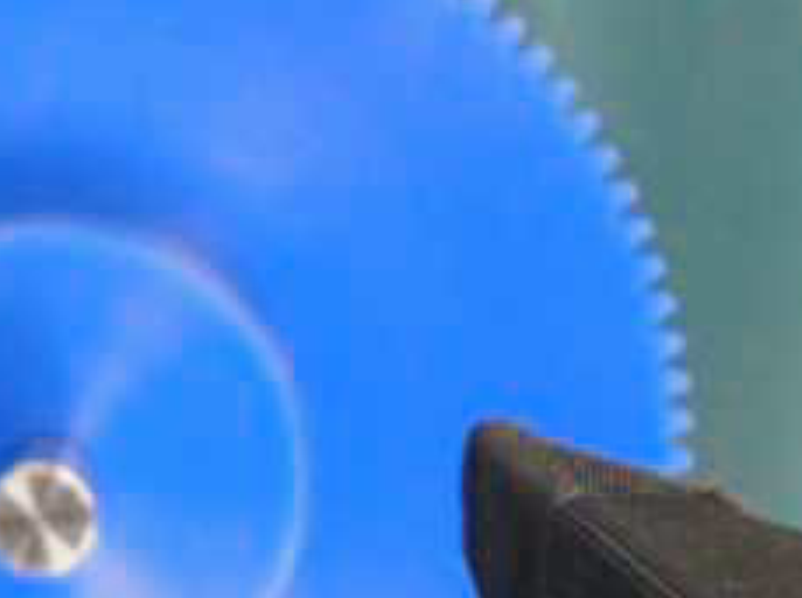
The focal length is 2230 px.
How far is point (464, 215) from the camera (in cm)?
24.4
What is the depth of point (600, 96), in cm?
30.9
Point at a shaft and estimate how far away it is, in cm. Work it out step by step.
Location: (36, 519)
Edges: (42, 459), (42, 575)
Size in pixels = 575 - 459 = 116 px
Actual size ≈ 1.2 cm
Distance from the camera = focal length × actual size / size in pixels = 2230 × 1.2 / 116 = 23.1 cm
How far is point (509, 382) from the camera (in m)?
0.245
